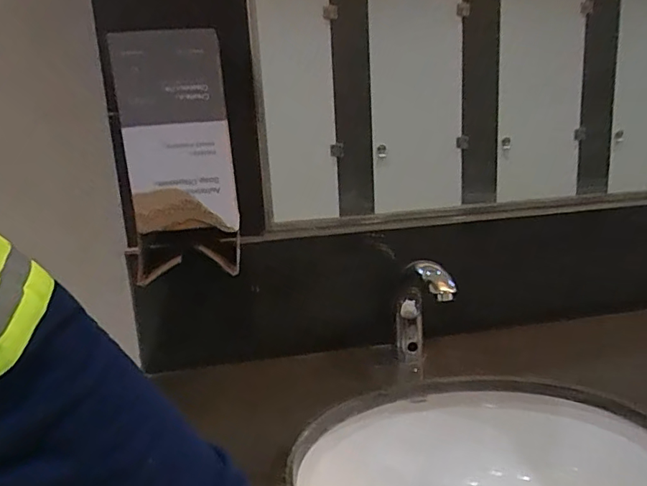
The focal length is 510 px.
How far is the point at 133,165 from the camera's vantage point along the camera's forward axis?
1.982 ft

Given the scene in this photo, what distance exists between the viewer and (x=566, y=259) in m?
1.022

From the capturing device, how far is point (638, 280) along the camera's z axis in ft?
3.461

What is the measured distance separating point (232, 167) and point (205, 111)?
11.7 cm

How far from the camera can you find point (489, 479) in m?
0.733

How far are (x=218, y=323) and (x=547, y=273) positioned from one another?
0.688m

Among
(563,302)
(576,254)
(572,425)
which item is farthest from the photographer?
(563,302)

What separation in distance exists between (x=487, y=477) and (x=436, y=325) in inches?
10.47

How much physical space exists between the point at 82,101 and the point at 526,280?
2.949 ft

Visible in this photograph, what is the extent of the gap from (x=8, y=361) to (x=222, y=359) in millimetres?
540

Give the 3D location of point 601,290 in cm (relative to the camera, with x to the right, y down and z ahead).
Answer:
(59.7, 10.1, 109.1)

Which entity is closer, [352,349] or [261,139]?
[261,139]

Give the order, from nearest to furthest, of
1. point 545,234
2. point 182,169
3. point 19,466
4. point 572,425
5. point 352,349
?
point 19,466, point 182,169, point 572,425, point 352,349, point 545,234

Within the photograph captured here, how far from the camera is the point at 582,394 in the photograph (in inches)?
26.86

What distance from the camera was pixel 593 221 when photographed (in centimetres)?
90.3

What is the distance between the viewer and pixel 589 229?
3.043 feet

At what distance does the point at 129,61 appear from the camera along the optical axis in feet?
1.897

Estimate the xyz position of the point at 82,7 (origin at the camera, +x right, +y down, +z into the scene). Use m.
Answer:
(-0.314, -0.306, 0.661)

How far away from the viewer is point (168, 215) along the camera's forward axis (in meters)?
0.627

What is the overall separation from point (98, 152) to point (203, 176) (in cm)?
19.5

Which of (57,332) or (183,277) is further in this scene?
(183,277)

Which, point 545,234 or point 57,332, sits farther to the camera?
point 545,234

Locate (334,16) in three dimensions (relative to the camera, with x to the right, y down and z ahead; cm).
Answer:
(5.6, -117.7, 264.4)
